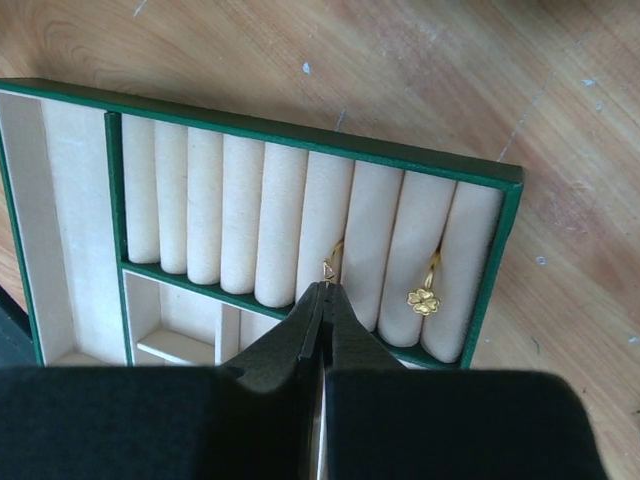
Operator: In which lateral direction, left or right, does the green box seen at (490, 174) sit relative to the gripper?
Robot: right
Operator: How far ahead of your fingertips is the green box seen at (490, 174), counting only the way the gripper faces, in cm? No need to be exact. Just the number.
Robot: 1
